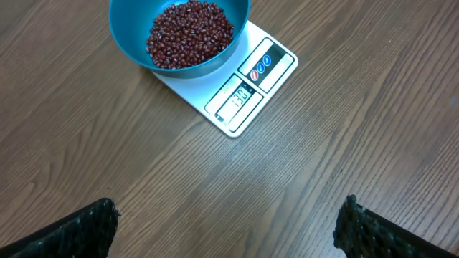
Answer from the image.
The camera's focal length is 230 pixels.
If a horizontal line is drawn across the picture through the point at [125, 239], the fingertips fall above it.
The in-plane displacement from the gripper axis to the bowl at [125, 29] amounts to 0.130 m to the left and 0.057 m up.
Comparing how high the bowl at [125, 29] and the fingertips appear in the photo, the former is higher.
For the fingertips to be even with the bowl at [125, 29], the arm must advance 0.243 m.
